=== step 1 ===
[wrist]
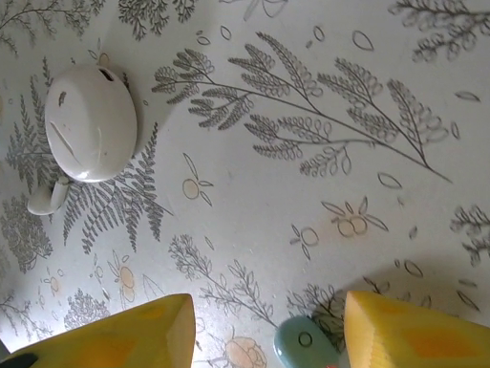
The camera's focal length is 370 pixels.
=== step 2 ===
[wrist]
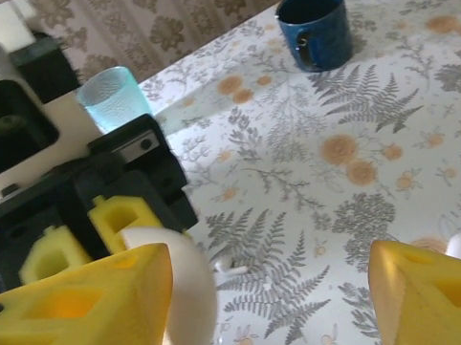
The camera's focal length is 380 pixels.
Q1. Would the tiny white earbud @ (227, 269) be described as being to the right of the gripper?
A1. nope

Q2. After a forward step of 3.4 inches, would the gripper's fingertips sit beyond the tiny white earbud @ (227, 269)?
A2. nope

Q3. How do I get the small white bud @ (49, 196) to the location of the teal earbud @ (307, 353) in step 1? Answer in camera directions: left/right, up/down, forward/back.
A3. right by 5.2 inches, down by 1.6 inches and back by 3.7 inches

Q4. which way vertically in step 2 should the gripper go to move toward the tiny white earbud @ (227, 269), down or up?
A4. down

